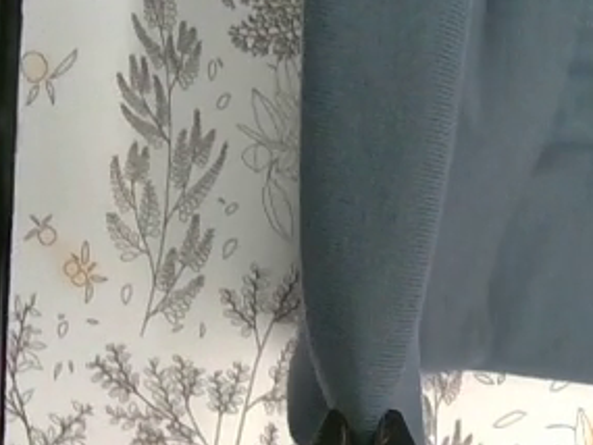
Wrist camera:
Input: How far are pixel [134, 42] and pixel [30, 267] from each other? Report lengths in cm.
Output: ~8 centimeters
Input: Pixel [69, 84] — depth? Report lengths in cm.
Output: ~27 centimeters
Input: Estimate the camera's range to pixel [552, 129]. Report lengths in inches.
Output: ~11 inches
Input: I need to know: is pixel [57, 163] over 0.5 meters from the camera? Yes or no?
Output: No
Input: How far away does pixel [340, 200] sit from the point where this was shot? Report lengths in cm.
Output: ~14 centimeters
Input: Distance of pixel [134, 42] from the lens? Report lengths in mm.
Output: ~270 millimeters
